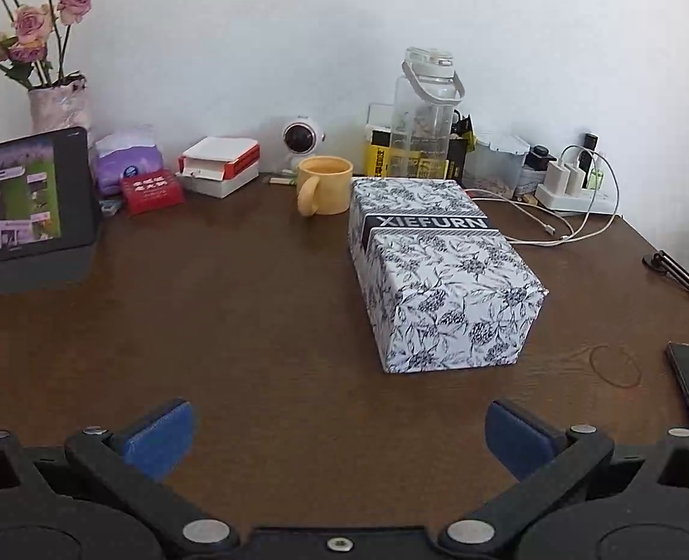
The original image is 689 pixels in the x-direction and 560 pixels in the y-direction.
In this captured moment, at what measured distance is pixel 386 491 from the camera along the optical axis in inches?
13.52

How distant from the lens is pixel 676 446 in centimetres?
7.6

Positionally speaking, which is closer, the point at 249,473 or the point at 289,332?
the point at 249,473

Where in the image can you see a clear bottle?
(425,116)

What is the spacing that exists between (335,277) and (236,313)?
144 millimetres

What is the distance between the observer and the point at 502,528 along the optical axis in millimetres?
60

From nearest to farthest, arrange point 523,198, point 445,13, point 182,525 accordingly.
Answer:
point 182,525
point 445,13
point 523,198

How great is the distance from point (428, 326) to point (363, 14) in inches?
25.29

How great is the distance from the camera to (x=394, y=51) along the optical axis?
0.797 metres

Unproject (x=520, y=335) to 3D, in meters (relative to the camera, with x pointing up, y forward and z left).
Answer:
(-0.057, 0.450, -0.185)

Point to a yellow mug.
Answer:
(323, 184)

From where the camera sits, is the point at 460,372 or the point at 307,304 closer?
the point at 460,372

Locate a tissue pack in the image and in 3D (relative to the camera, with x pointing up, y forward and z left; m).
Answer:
[127,158], at (0.236, 0.780, 0.418)

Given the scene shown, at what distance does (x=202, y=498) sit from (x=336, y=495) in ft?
0.362

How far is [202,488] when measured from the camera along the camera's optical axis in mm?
330

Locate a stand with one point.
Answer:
[20,198]

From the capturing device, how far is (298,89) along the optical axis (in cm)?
83.0

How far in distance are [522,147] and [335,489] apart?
2.419ft

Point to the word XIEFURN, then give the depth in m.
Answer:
[433,222], 0.519 m

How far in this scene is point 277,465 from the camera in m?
0.358

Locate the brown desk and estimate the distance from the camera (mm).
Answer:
(207, 328), 497 mm

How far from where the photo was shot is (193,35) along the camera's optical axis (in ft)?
2.453

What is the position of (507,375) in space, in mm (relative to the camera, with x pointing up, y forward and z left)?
(-103, 463, -178)
